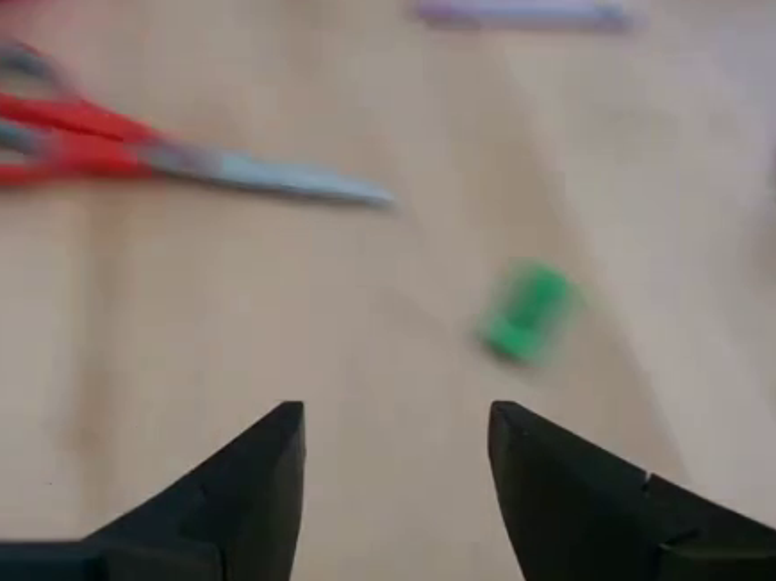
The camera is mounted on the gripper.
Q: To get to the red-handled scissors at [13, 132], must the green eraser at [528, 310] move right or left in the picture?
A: Left.
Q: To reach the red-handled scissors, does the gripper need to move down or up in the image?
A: Up.
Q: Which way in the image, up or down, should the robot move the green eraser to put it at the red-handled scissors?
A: Up.
